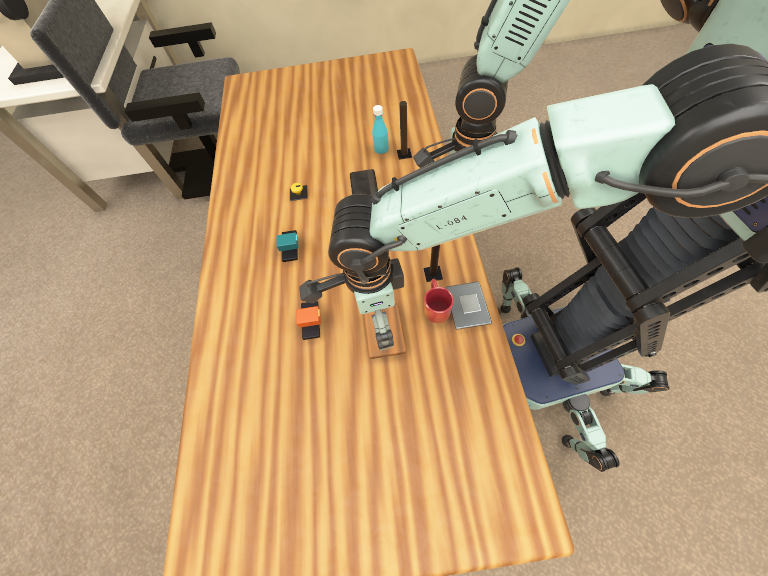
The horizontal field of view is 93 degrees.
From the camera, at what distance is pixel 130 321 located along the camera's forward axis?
5.949ft

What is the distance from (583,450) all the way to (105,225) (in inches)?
104.53

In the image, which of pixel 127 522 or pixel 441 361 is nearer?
pixel 441 361

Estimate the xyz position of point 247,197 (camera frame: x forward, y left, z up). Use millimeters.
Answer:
(1137, 428, 284)

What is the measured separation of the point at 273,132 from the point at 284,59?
5.455 ft

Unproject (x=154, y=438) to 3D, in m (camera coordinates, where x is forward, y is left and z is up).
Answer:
(1.535, 0.972, -0.638)

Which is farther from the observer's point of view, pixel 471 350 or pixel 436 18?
pixel 436 18

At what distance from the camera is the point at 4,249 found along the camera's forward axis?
2.098 metres

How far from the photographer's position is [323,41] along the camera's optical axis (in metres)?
2.466

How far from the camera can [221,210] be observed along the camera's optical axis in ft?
3.670

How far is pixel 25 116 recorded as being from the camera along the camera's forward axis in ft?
5.635

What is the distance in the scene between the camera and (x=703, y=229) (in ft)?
1.957

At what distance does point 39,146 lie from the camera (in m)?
1.810

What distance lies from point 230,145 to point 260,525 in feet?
3.757

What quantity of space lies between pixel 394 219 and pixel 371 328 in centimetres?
54.8

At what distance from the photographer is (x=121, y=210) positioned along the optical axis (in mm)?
2182

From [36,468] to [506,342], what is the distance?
1959 mm

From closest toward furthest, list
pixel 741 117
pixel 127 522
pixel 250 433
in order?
pixel 741 117 < pixel 250 433 < pixel 127 522

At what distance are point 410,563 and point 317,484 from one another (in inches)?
8.88

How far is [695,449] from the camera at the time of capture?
54.27 inches

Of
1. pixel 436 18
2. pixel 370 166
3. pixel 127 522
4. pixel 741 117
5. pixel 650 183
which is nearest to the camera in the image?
pixel 741 117

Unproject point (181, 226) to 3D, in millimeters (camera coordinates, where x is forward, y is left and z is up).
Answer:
(2088, 1167, 354)

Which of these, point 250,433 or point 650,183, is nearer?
point 650,183
